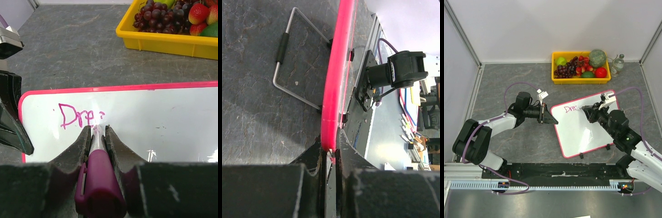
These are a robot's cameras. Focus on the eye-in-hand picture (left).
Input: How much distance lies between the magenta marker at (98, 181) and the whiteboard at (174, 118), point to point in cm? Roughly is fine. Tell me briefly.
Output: I get 14 cm.
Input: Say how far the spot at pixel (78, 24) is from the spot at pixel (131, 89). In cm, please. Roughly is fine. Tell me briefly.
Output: Around 51 cm.
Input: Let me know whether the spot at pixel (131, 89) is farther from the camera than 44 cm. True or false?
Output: false
